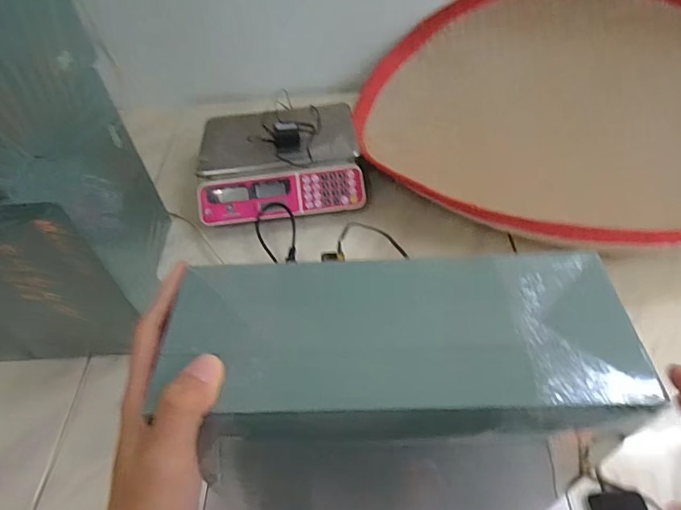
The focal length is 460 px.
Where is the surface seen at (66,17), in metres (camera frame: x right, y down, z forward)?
(-0.416, -0.361, 0.696)

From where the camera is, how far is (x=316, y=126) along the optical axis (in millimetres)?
1049

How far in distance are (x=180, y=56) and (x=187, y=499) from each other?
142.5cm

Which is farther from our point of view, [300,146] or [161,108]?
[161,108]

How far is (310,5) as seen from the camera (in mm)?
1524

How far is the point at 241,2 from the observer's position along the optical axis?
4.715 feet

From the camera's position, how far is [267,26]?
1.50 m

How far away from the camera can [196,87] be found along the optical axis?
4.734ft

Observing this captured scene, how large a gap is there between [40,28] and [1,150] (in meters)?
0.20

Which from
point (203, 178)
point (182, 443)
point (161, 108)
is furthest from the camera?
point (161, 108)

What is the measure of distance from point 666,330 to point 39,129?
100.1cm

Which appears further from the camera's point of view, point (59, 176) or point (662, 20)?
point (662, 20)

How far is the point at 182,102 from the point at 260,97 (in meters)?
0.27

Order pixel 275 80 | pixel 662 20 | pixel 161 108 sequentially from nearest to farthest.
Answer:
pixel 662 20 → pixel 161 108 → pixel 275 80

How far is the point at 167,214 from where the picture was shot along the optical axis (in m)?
1.01

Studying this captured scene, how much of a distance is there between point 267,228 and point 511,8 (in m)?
0.85

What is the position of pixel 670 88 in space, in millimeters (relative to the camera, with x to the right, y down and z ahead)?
(781, -394, 1086)

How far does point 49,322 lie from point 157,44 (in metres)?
0.90

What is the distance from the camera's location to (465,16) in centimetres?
120.6

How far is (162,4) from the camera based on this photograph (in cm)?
129.3

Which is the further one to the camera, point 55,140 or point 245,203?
point 245,203

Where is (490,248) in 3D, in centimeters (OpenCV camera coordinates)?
(29.2, -1.3, 89.2)

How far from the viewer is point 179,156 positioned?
4.013 feet
